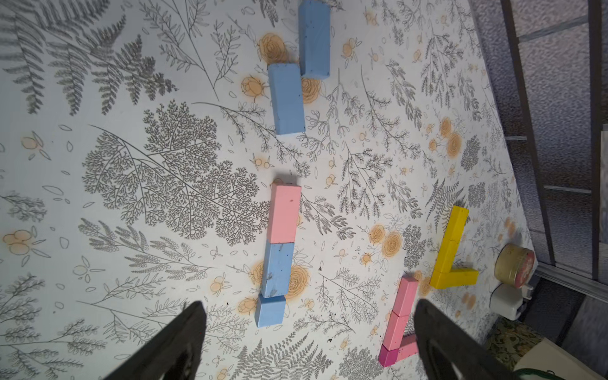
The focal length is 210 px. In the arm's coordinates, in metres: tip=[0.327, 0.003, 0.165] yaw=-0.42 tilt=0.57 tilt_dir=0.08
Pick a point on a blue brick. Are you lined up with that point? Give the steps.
Blue brick: pixel (278, 269)
Spot straight below the gripper: (237, 214)
Error right in the image ≈ 0.037 m
Error up in the image ≈ -0.061 m
Image right, in the arm's axes = (cos(yaw), sin(yaw)) = (cos(-0.42), sin(-0.42)) = (0.913, -0.408)
Image up, in the arm's axes = (-sin(yaw), cos(yaw)) = (0.408, 0.913)
Move = error right × image right + error up × image up = 0.037 × (0.913, -0.408) + (-0.061) × (0.408, 0.913) = (0.009, -0.071) m
Goal = tip + move = (0.327, 0.003) + (0.009, -0.071) = (0.336, -0.068) m
Distance to move = √(0.009² + (-0.071)²) = 0.072 m
Lined up (within 0.02 m)? 0.072 ≥ 0.02, so no
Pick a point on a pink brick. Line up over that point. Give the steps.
Pink brick: pixel (284, 214)
Spot straight below the gripper: (237, 214)
Error right in the image ≈ 0.046 m
Error up in the image ≈ -0.002 m
Image right, in the arm's axes = (cos(yaw), sin(yaw)) = (cos(-0.42), sin(-0.42)) = (0.913, -0.408)
Image up, in the arm's axes = (-sin(yaw), cos(yaw)) = (0.408, 0.913)
Move = error right × image right + error up × image up = 0.046 × (0.913, -0.408) + (-0.002) × (0.408, 0.913) = (0.041, -0.021) m
Goal = tip + move = (0.327, 0.003) + (0.041, -0.021) = (0.368, -0.018) m
Distance to move = √(0.041² + (-0.021)²) = 0.046 m
Lined up to begin with (within 0.02 m)? 0.046 ≥ 0.02, so no
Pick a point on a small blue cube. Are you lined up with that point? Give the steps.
Small blue cube: pixel (270, 310)
Spot straight below the gripper: (237, 214)
Error right in the image ≈ 0.026 m
Error up in the image ≈ -0.107 m
Image right, in the arm's axes = (cos(yaw), sin(yaw)) = (cos(-0.42), sin(-0.42)) = (0.913, -0.408)
Image up, in the arm's axes = (-sin(yaw), cos(yaw)) = (0.408, 0.913)
Move = error right × image right + error up × image up = 0.026 × (0.913, -0.408) + (-0.107) × (0.408, 0.913) = (-0.020, -0.108) m
Goal = tip + move = (0.327, 0.003) + (-0.020, -0.108) = (0.307, -0.105) m
Distance to move = √((-0.020)² + (-0.108)²) = 0.110 m
Lined up (within 0.02 m)? 0.110 ≥ 0.02, so no
